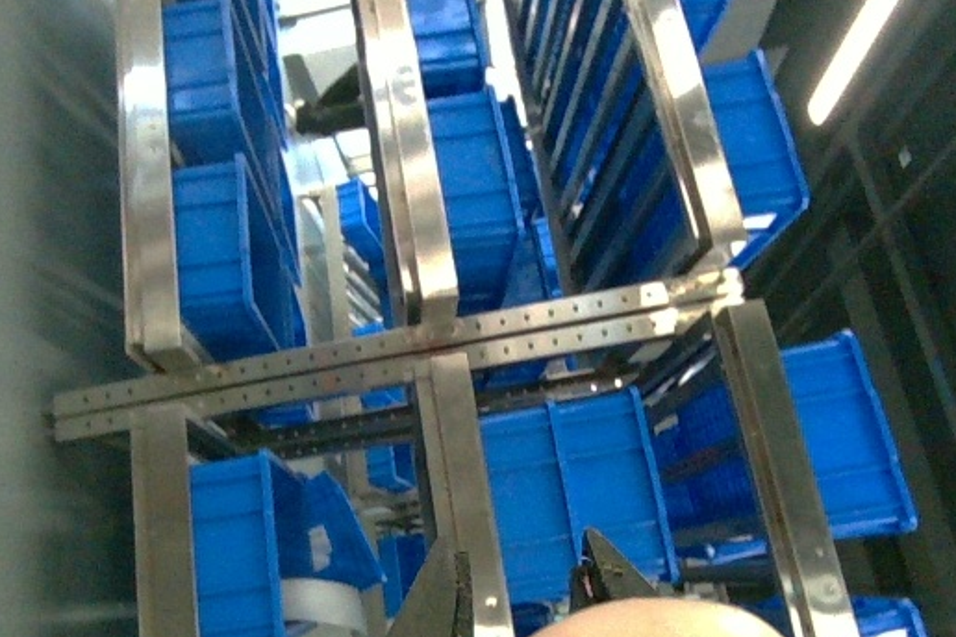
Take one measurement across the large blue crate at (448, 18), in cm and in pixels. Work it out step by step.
True span ≈ 14.6 cm
Edge pixels: (411, 26), (478, 13)
Apparent span = sqrt((478 - 411)^2 + (26 - 13)^2) = 68 px
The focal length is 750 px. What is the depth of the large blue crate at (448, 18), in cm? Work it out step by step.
Distance = focal length * true span / apparent span = 750 * 14.6 / 68 = 161.0 cm
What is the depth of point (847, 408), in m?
1.38
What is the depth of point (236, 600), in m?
1.31
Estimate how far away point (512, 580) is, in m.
1.32
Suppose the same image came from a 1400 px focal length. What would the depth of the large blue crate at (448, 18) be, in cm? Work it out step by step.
Distance = focal length * true span / apparent span = 1400 * 14.6 / 68 = 300.6 cm
